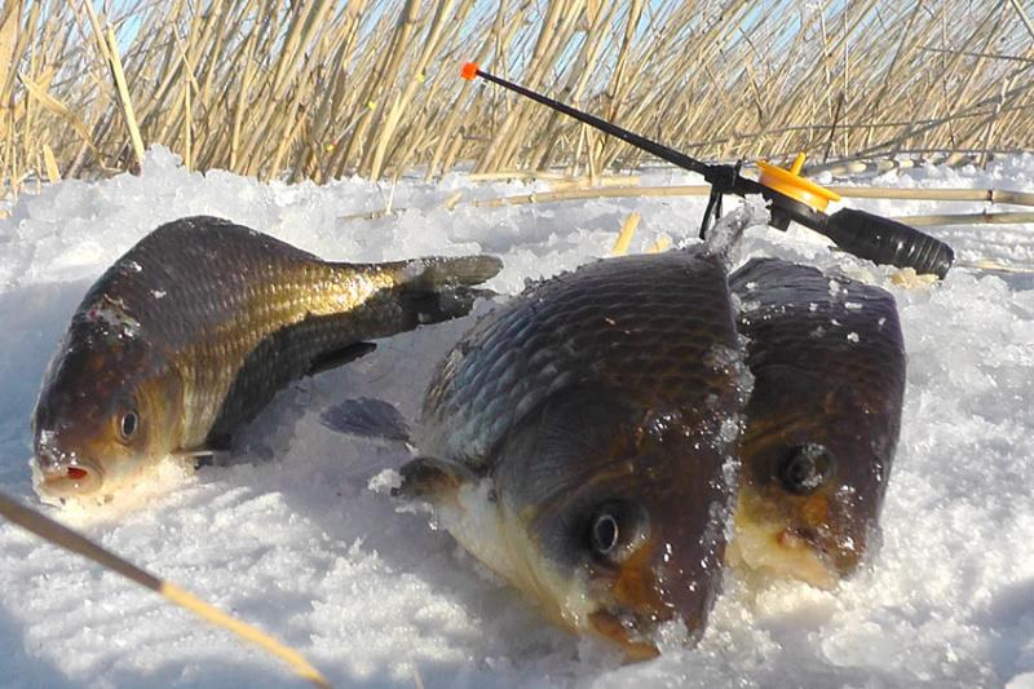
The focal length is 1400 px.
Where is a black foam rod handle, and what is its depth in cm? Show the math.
Position in the image: (888, 242)
Edge pixels: (826, 222), (950, 263)
Size in the image = √((950 − 826)² + (263 − 222)²) = 131 px
Physical size ≈ 9.0 cm
Depth = focal length × physical size ÷ size in the image = 1400 × 9.0 ÷ 131 = 96.2 cm
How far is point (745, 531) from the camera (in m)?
0.640
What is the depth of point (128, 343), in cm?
80.0
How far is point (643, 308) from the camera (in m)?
0.675
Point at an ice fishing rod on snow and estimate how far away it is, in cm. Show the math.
Position in the image: (778, 194)
Edge pixels: (460, 70), (949, 268)
Size in the image = √((949 − 460)² + (268 − 70)²) = 528 px
Physical size ≈ 36.2 cm
Depth = focal length × physical size ÷ size in the image = 1400 × 36.2 ÷ 528 = 96.0 cm
